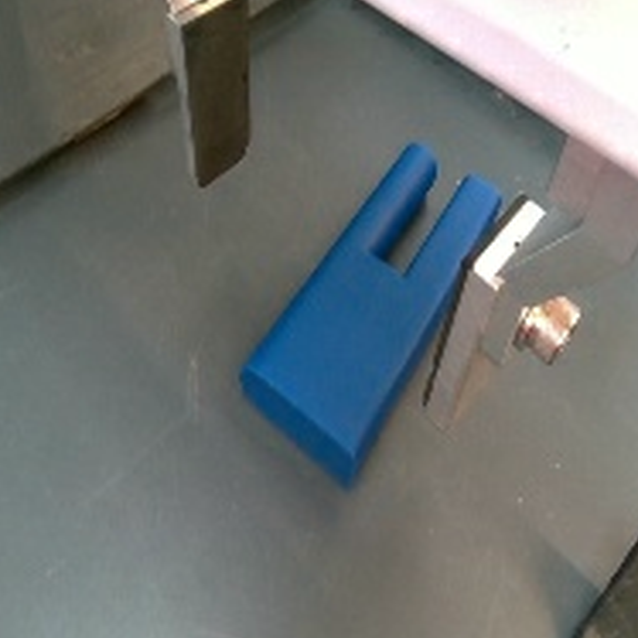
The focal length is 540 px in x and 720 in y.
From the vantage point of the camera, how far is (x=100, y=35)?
0.206 metres

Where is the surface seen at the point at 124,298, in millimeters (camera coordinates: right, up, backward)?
(-65, 5, -174)

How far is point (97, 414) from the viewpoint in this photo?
6.00 inches

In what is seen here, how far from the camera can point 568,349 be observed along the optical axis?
0.182m

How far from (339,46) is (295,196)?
0.084 metres

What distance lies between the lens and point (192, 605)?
129mm

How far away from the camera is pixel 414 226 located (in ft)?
0.669

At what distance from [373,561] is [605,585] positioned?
62mm

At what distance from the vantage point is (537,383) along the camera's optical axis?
0.569 feet

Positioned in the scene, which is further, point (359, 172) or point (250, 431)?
point (359, 172)

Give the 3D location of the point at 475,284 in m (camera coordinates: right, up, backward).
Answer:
(0.031, 0.005, -0.107)

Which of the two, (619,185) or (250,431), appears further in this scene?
(250,431)

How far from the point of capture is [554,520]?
15.1cm

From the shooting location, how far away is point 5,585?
0.126 metres

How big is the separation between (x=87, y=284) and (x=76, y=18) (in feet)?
0.266

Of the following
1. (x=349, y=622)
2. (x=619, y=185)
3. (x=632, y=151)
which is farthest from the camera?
(x=349, y=622)

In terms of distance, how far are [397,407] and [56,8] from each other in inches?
6.46

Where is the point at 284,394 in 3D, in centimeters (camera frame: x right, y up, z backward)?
(-0.9, -1.5, -14.5)

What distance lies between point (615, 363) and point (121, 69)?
198mm

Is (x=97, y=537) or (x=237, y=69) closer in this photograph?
(x=97, y=537)

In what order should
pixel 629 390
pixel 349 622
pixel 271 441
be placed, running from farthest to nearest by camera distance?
pixel 629 390
pixel 271 441
pixel 349 622

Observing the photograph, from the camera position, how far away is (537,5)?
71 millimetres

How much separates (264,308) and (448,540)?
0.079 metres
